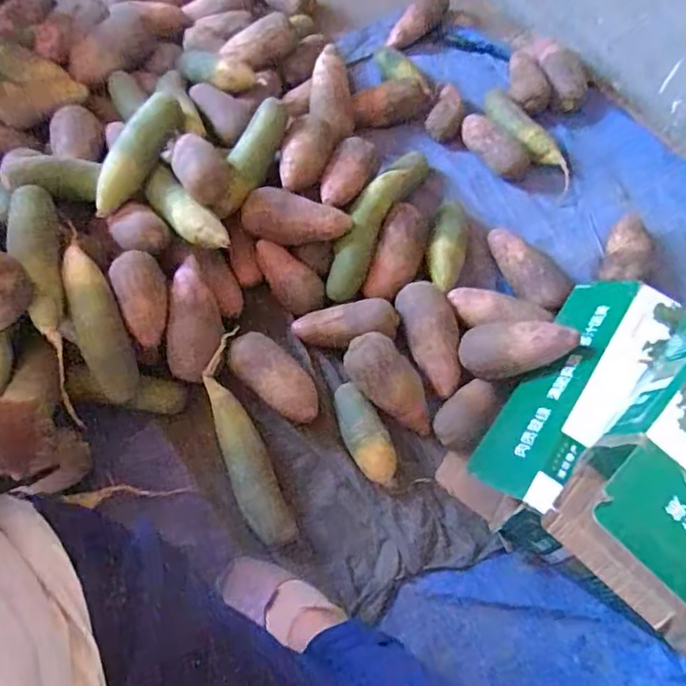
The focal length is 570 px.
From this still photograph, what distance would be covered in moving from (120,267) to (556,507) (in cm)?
60.3

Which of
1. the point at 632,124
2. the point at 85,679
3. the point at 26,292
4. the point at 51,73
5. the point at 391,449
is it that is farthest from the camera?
the point at 632,124

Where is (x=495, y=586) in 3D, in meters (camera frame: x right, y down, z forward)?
(0.187, 0.299, 0.713)

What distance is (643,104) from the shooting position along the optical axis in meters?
1.020

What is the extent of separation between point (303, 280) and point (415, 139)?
373 mm

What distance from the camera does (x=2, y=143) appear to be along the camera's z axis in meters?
0.882

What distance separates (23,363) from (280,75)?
67.2cm

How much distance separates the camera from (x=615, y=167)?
38.96 inches

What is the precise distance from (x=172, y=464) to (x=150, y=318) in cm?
19.4

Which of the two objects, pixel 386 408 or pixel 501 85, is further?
pixel 501 85

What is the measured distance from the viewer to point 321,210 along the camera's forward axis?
80.4 centimetres

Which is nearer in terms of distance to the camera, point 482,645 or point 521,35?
point 482,645

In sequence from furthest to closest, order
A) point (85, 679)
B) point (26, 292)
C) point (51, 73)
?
point (51, 73) → point (26, 292) → point (85, 679)

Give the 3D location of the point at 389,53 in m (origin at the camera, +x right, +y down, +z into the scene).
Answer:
(0.085, -0.534, 1.031)

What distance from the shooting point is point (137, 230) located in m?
0.759

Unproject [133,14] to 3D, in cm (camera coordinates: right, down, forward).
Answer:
(-34.6, -54.2, 91.9)

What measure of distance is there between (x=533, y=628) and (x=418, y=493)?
0.666 feet

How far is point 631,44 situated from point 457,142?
0.344m

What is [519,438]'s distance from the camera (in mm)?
691

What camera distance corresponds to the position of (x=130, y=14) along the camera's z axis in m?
0.919

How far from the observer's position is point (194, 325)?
76.7 cm

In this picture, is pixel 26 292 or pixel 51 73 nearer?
pixel 26 292

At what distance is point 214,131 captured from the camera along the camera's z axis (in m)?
0.894
